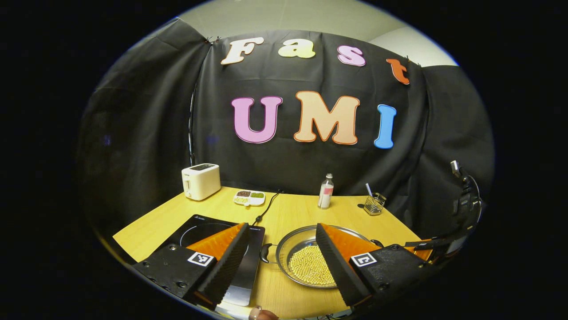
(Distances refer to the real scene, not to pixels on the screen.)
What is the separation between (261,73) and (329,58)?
451 mm

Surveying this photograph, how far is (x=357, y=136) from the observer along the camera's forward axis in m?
0.724

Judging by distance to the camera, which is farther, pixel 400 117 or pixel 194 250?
pixel 400 117

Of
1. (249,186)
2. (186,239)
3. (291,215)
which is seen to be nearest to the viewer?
(186,239)

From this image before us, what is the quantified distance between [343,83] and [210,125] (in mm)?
882

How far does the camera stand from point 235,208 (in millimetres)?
576

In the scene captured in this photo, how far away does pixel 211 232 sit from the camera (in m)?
0.329

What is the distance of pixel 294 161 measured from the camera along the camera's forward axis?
793 mm

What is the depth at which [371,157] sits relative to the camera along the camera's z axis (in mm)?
735

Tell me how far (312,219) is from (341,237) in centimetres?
48.4

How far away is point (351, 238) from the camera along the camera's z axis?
4.12 inches

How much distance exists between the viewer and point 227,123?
0.799 metres

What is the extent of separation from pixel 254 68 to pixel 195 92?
0.486m

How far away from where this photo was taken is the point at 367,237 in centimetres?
39.8

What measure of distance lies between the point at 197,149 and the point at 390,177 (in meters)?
1.324

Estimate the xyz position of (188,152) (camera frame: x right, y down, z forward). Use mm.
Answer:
(-670, -80, 828)

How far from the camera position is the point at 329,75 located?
0.664 m

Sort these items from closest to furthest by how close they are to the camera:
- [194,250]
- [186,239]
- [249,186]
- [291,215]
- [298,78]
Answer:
[194,250] → [186,239] → [291,215] → [298,78] → [249,186]

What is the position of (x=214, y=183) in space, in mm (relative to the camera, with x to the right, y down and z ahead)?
(-370, 126, 681)

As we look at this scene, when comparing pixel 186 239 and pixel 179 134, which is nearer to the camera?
pixel 186 239

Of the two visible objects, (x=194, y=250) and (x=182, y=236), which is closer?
(x=194, y=250)

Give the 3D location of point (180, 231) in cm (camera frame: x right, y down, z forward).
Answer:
(-30.6, 22.9, 28.6)

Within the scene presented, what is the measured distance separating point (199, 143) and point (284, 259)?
3.031ft
